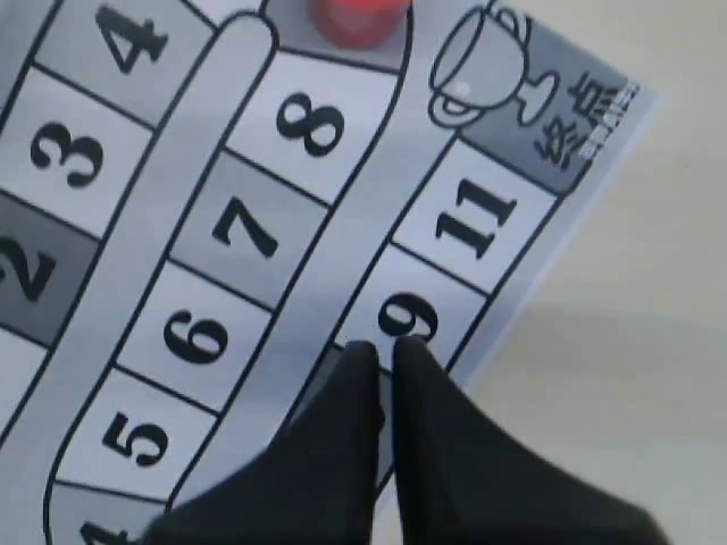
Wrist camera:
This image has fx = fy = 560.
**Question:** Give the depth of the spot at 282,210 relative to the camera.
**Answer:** roughly 0.202 m

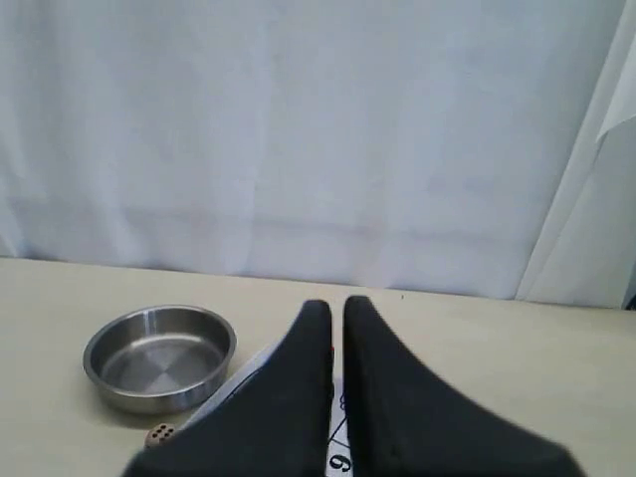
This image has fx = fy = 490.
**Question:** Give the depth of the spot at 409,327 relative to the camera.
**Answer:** roughly 0.766 m

